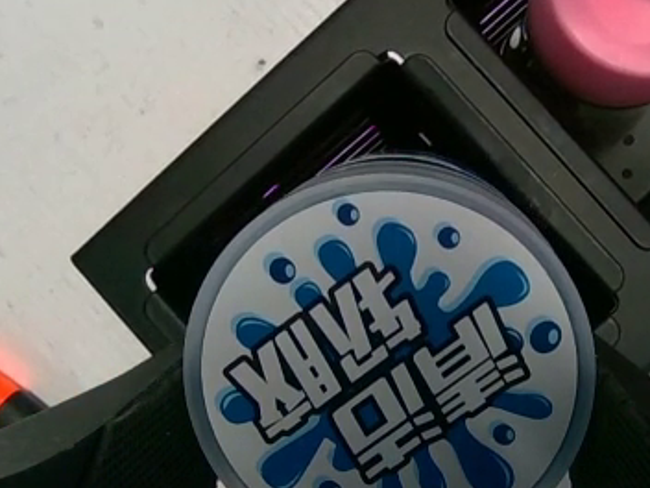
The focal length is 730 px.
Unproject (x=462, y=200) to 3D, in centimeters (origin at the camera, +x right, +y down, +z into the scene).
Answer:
(2.0, -0.6, 10.3)

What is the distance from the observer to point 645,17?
0.131 meters

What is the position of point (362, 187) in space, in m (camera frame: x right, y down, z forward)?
(0.006, -0.008, 0.106)

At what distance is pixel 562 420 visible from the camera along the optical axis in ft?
0.295

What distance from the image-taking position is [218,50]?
30.3 centimetres

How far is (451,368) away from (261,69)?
21.9 cm

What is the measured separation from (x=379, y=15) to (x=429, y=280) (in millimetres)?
79

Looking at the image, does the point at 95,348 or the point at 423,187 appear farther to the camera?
the point at 95,348

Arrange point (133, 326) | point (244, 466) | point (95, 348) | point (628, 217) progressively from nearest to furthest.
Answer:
point (244, 466)
point (628, 217)
point (133, 326)
point (95, 348)

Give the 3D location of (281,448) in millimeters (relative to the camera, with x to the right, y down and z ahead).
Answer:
(-6, 30, 108)

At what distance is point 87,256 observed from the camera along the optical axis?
0.566 feet

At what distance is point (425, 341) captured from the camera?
105 millimetres

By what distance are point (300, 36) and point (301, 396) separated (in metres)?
0.217

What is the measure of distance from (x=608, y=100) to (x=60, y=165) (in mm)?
236

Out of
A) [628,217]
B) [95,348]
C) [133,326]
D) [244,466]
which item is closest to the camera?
[244,466]

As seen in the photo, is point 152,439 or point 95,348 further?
point 95,348

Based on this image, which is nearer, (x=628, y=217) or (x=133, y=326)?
(x=628, y=217)

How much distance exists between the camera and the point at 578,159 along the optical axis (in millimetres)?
152

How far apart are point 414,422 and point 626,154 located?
0.591 feet

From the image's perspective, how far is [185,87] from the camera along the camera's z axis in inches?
12.02

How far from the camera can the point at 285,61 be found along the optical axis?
164mm

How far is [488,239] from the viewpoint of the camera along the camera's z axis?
10.3 centimetres
